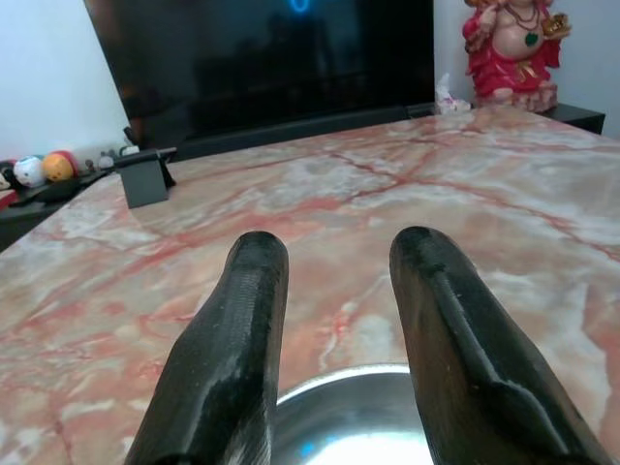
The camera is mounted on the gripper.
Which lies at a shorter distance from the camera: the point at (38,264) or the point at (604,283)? the point at (604,283)
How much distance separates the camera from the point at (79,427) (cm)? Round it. approx. 25 cm
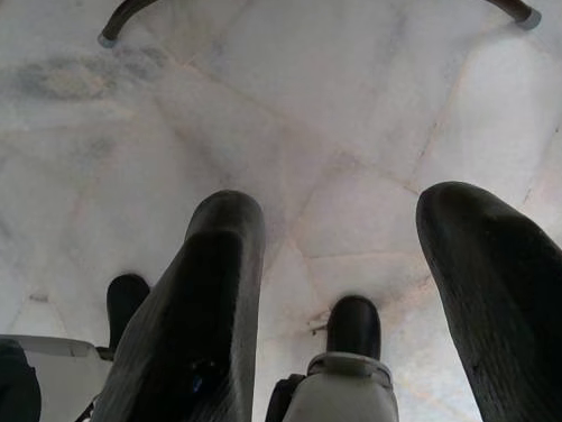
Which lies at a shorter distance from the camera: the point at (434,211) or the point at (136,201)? the point at (434,211)
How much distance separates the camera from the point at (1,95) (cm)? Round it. approx. 75 cm
